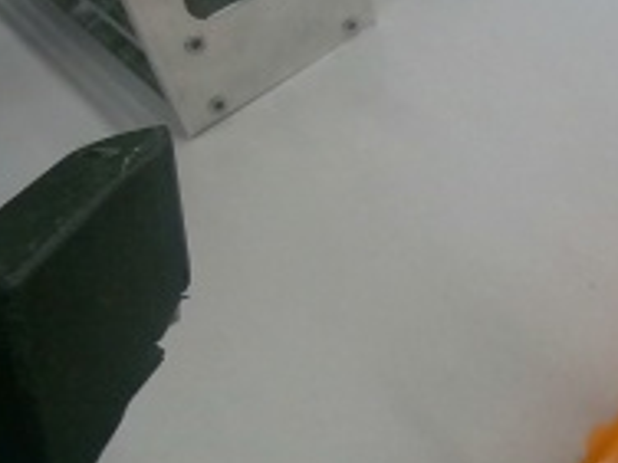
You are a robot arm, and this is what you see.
<question>Work out how far pixel (530, 375) is from the camera's viewpoint.</question>
<answer>Roughly 20.1 cm</answer>
<question>Work out how far pixel (93, 96) is from the camera's viewpoint.</question>
<answer>Roughly 33.3 cm</answer>
<question>Work out how far pixel (133, 359) is from the camera's viewpoint.</question>
<answer>Roughly 8.7 cm</answer>
